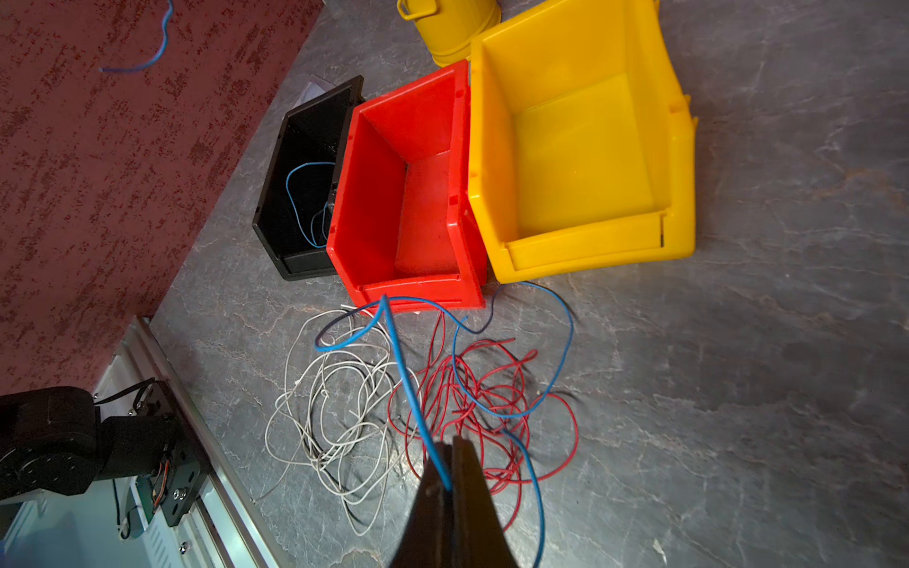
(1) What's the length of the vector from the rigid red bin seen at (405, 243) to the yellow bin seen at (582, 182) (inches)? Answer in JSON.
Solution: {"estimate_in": 6.7}
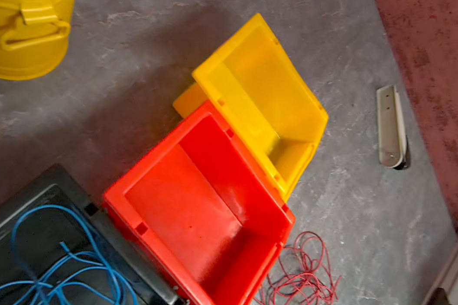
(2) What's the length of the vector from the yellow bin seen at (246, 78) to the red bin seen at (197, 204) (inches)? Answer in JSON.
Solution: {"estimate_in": 6.4}
